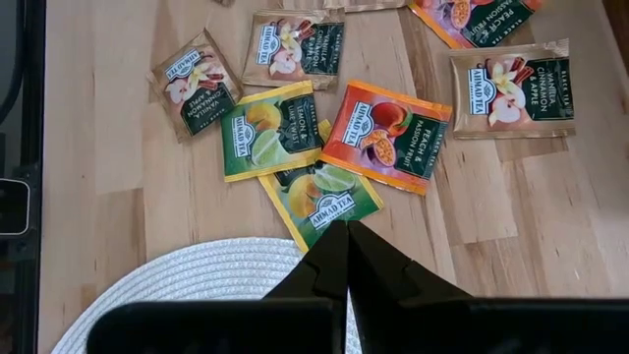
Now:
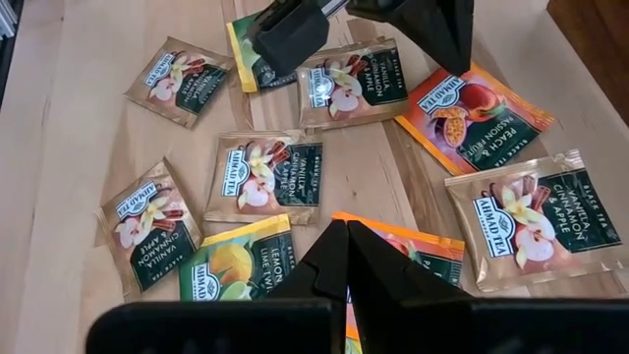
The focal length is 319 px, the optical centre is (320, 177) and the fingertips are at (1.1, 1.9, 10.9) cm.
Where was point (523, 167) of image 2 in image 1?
[517, 50]
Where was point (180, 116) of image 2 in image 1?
out of view
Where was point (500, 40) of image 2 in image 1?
out of view
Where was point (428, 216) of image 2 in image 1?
[426, 86]
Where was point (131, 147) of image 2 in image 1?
[173, 20]
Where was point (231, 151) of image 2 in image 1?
[264, 27]
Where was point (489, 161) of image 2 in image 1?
[488, 39]
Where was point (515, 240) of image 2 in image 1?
[492, 104]
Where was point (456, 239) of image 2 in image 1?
[446, 105]
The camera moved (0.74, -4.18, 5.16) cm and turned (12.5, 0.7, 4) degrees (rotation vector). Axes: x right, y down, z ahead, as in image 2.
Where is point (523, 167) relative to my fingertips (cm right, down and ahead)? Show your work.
Same point in image 1: (517, 50)
Lens distortion: small
Without the rotation = (517, 50) rotated by (-12.5, -0.7, -4) degrees = (493, 114)
Parallax in y = 114 − 167 = -53 px
Pixels from centre = 114 − 177 = -63 px
Depth = (focal length × move down − pixels from centre × move ahead) / parallax = (319 × (-4.18) − (-63) × 5.16) / (-53) = (-1333.42 − (-325.08)) / (-53) = -1008.34 / (-53) = 19.0 cm
Right of the camera ≈ 12.3 cm
Down from the camera ≈ -0.6 cm
Offset = (right, down, depth) − fingertips = (12.3, -0.6, 19.0) − (1.1, 1.9, 10.9) = (11.2, -2.5, 8.1) cm
Is that point where the fingertips would close? no
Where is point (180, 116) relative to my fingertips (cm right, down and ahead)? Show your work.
Same point in image 1: out of view, so can't triangulate
Depth ≈ 24.2 cm
Right of the camera = (x − centre x) × depth / focal length = (180 − 320) × 24.2 / 319 = -10.6 cm
Down from the camera = (y − centre y) × depth / focal length = (116 − 177) × 24.2 / 319 = -4.6 cm
Offset = (right, down, depth) − fingertips = (-10.6, -4.6, 24.2) − (1.1, 1.9, 10.9) = (-11.7, -6.5, 13.3) cm
Is that point where the fingertips would close? no
